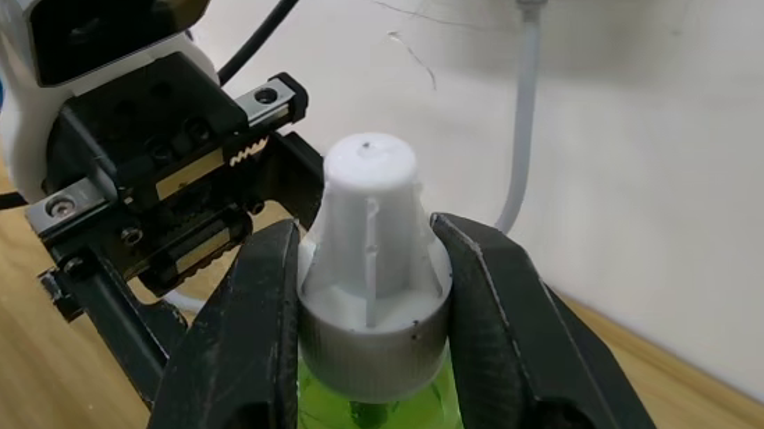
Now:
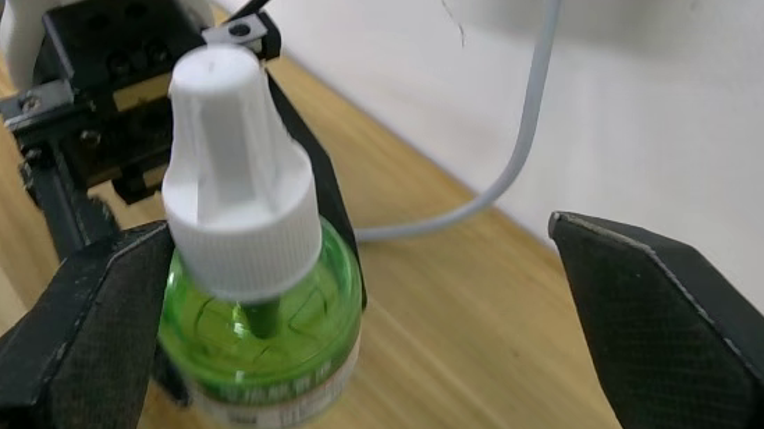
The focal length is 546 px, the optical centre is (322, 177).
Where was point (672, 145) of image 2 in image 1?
[668, 172]
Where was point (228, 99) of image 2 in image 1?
moved
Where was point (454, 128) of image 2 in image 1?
[434, 174]
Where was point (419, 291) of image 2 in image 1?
hidden
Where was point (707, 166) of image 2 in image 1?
[707, 190]
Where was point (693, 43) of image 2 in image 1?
[680, 70]
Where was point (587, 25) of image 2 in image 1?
[566, 61]
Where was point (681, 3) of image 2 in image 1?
[662, 31]
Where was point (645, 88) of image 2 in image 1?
[633, 118]
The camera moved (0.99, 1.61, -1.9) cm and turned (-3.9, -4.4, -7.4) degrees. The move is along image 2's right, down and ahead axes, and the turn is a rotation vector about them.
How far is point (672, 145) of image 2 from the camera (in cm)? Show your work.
Match in image 1: (668, 172)
Lens distortion: small
Without the rotation = (668, 172) rotated by (3.9, 4.4, 7.4) degrees = (730, 183)
Parallax in x = 730 - 672 = 58 px
Pixels from centre = 730 - 322 = 408 px
Depth = (focal length * move right - pixels from centre * move ahead) / parallax = (546 * 0.99 - 408 * (-1.9)) / 58 = (540.54 - (-775.2)) / 58 = 1315.74 / 58 = 22.7 cm
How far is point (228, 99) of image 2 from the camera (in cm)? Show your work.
Match in image 1: it moved, so can't triangulate
Depth ≈ 8.0 cm
